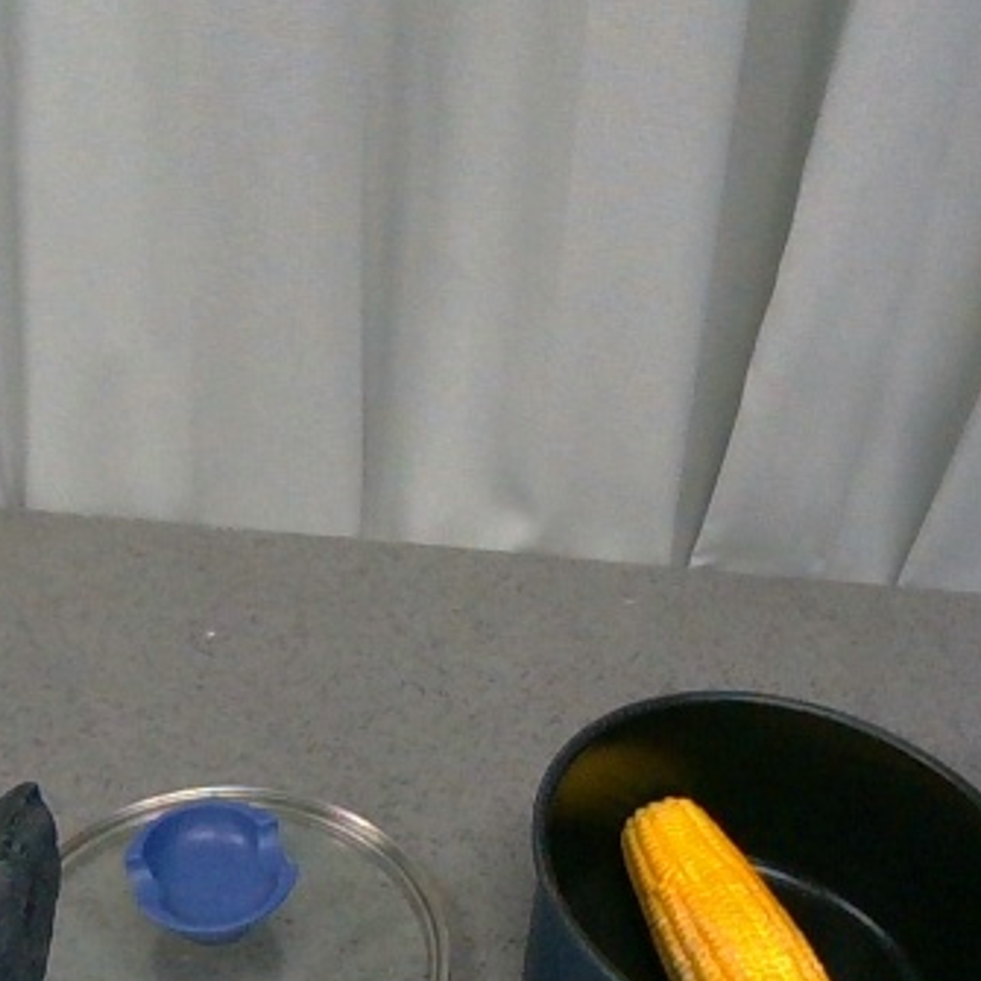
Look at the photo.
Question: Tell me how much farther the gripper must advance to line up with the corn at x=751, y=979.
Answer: 18.6 cm

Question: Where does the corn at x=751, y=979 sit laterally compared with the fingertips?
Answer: Right 9.4 cm

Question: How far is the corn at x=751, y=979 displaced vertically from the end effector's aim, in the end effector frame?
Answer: Down 22.0 cm

